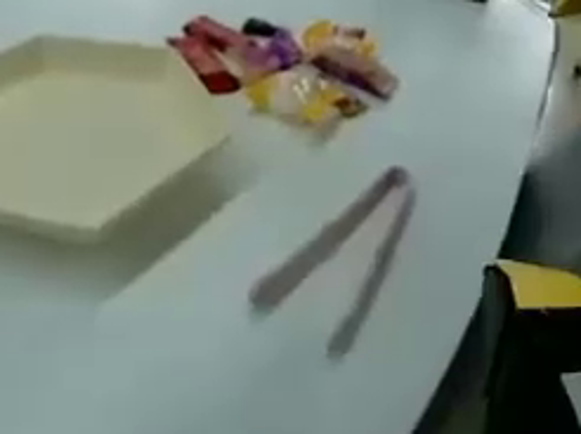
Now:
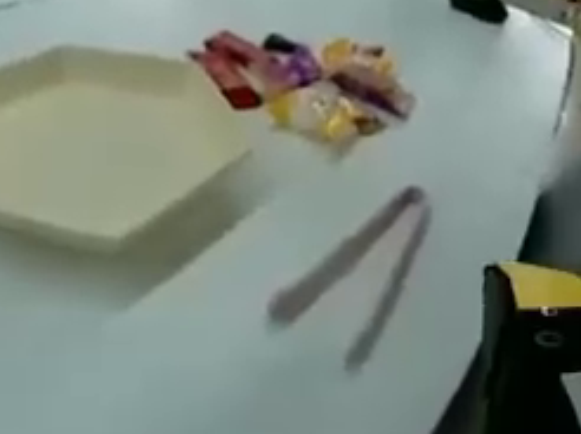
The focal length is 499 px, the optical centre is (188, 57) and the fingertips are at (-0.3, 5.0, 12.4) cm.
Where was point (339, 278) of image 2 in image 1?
[321, 262]
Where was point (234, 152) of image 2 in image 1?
[213, 137]
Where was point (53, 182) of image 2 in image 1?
[34, 174]
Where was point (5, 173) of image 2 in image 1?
out of view
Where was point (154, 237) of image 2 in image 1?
[134, 226]
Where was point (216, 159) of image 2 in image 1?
[194, 145]
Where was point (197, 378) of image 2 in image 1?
[181, 368]
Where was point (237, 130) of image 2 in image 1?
[215, 116]
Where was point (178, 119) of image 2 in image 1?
[158, 105]
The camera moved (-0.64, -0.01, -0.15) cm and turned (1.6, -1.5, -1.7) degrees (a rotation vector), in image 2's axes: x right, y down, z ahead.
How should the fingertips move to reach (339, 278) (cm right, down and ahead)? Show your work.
Same point in image 1: (321, 262)
Lens distortion: too large to triangulate
Depth by eye ≈ 24.4 cm
Right of the camera ≈ 8.2 cm
Down from the camera ≈ 12.1 cm
Offset = (right, down, depth) - fingertips = (8.2, 12.1, 24.4) - (-0.3, 5.0, 12.4) = (8.5, 7.1, 12.0) cm
If I closed now, would that point be between the fingertips? no
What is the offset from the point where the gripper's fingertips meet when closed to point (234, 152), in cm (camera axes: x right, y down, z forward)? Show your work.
Same point in image 1: (213, 137)
Lens distortion: small
Without the rotation = (213, 137) rotated by (-1.6, 1.5, 1.7) degrees = (224, 152)
Shift in x = 224 - 234 = -10 px
Pixels from centre = 224 - 188 = 36 px
Depth = (focal length × move right - pixels from centre × move ahead) / shift = (499 × (-0.64) - 36 × (-0.15)) / (-10) = (-319.36 - (-5.4)) / (-10) = -313.96 / (-10) = 31.4 cm
Right of the camera ≈ 3.0 cm
Down from the camera ≈ 6.1 cm
Offset = (right, down, depth) - fingertips = (3.0, 6.1, 31.4) - (-0.3, 5.0, 12.4) = (3.3, 1.1, 19.0) cm
If I closed now, would that point be between the fingertips? no
